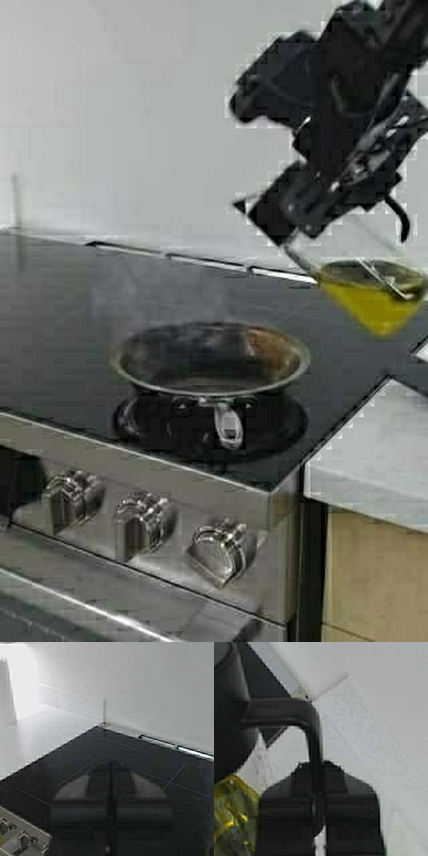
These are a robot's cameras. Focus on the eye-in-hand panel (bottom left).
The estimated depth of point (x=141, y=706) from the camera is 1.171 m.
In camera coordinates, point (x=194, y=653) has a depth of 0.964 m.
The direct distance between point (x=141, y=706) and point (x=112, y=675) works out to 0.169 m.
Checking point (x=197, y=651) against point (x=112, y=675), the one with less depth is point (x=197, y=651).
